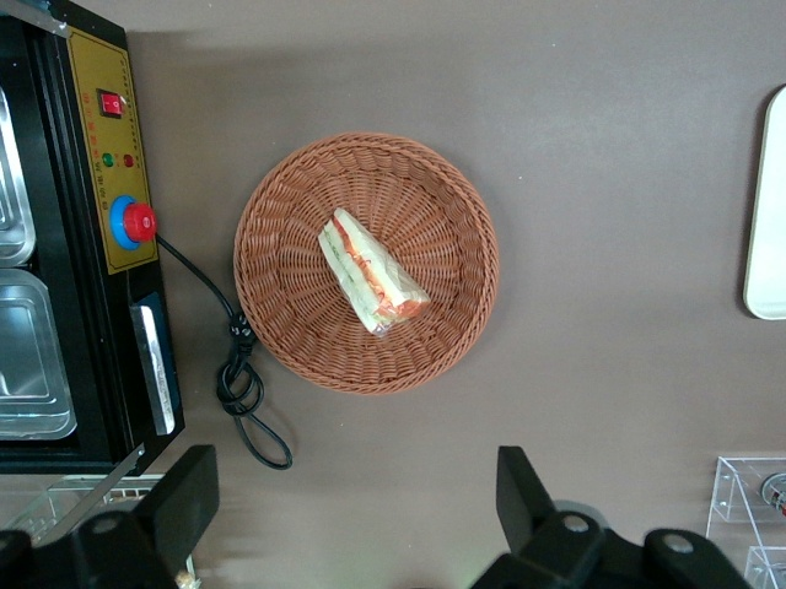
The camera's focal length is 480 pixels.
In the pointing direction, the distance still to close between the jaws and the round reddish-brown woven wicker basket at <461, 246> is 40 cm.
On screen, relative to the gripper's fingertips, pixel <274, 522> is lower.
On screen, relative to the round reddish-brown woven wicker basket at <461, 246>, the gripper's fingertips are lower.
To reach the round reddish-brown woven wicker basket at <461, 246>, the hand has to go right.
